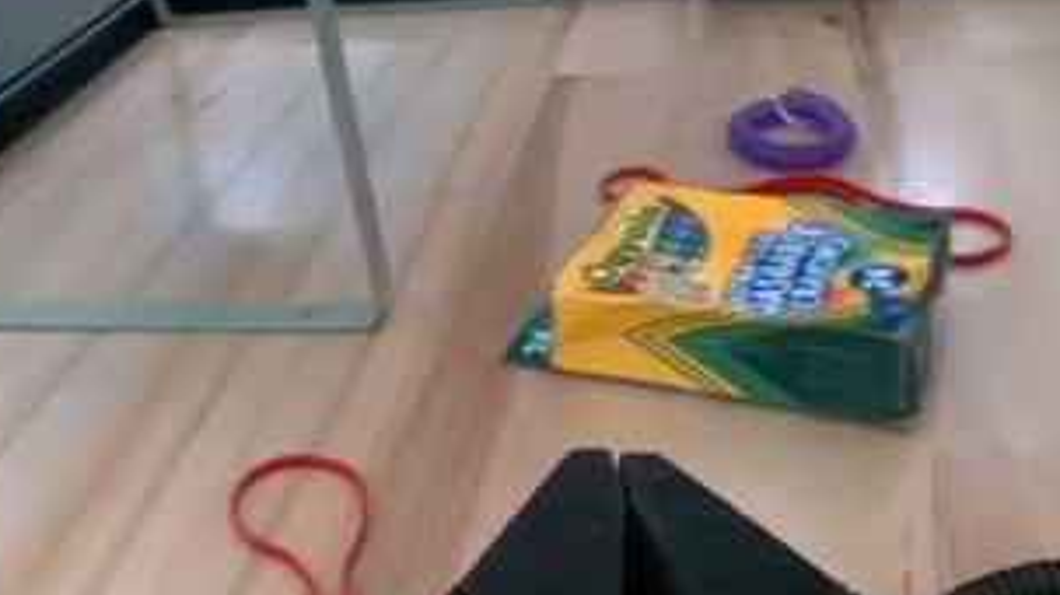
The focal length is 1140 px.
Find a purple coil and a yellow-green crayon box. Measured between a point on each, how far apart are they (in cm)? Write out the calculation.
Purple coil: pixel (788, 124), depth ≈ 43.5 cm
Yellow-green crayon box: pixel (736, 295), depth ≈ 30.8 cm
Difference in the image plane ≈ 8.1 cm
Depth difference = 43.5 - 30.8 = 12.7 cm
Straight-line distance = √(difference in the image plane² + depth difference²) = √(8.1² + 12.7²) = 15.1 cm
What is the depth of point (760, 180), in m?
0.414
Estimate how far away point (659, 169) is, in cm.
42.8
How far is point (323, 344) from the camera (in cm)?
35.5
